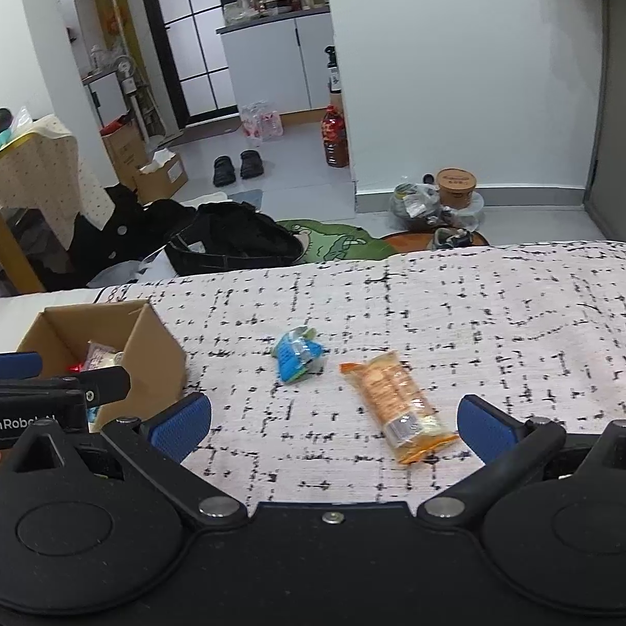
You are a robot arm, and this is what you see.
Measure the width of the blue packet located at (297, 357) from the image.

about 1.7 inches

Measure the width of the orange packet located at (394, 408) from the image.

about 1.7 inches

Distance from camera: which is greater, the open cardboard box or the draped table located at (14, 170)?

the draped table

